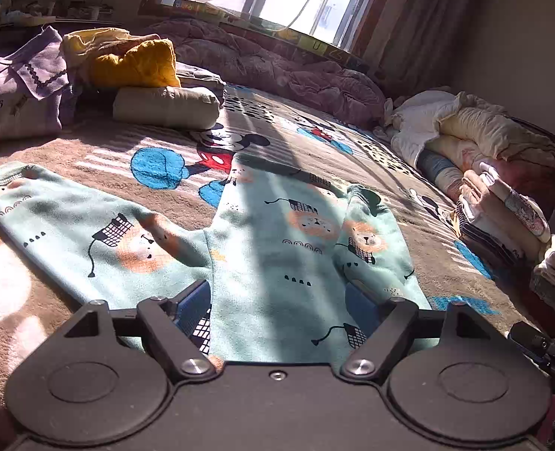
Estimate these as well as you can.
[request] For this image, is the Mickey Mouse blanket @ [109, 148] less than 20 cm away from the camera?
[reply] no
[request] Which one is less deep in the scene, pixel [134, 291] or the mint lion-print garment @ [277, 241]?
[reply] pixel [134, 291]
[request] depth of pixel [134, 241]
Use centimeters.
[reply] 21.2
